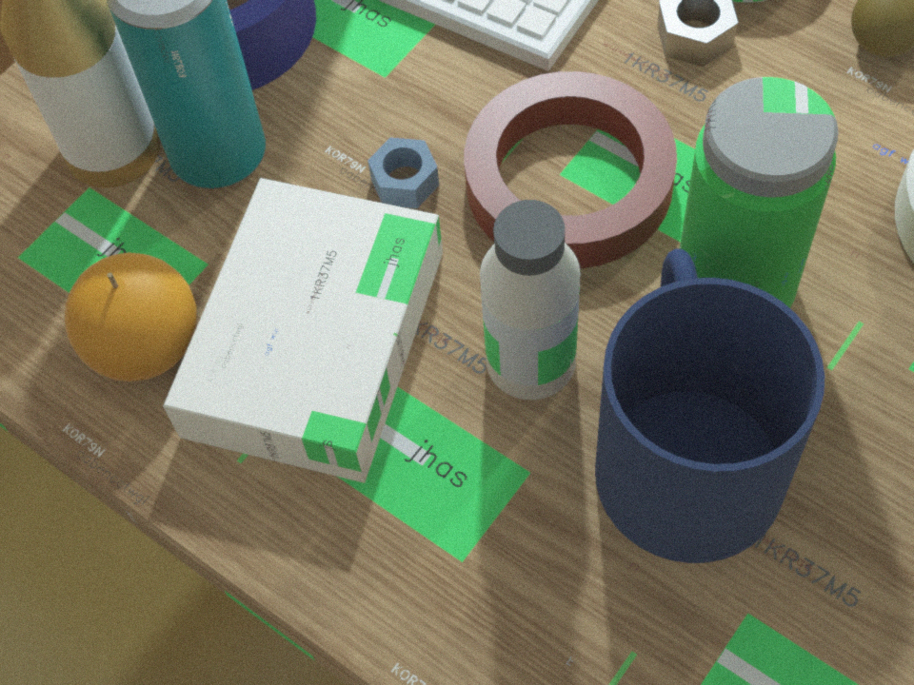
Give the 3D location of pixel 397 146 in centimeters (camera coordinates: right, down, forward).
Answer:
(-3.1, -10.3, 73.3)

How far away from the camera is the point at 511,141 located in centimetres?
74.5

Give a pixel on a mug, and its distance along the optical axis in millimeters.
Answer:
(705,406), 665 millimeters

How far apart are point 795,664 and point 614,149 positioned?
287mm

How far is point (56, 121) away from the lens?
705mm

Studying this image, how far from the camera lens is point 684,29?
29.79 inches

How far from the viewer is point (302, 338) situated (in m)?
0.658

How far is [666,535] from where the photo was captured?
1.998 feet

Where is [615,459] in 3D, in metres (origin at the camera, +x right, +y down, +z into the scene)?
(0.067, 0.050, 0.588)

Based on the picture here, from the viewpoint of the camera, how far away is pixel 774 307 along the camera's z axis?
57.8cm

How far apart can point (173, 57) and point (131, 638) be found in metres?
0.838

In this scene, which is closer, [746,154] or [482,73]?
[746,154]

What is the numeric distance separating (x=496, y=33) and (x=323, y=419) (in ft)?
0.852

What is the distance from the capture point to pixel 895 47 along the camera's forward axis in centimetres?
74.3

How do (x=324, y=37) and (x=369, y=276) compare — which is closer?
(x=369, y=276)

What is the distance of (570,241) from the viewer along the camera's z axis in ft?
2.265

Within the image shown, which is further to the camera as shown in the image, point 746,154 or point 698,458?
point 698,458

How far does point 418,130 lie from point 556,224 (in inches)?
7.68
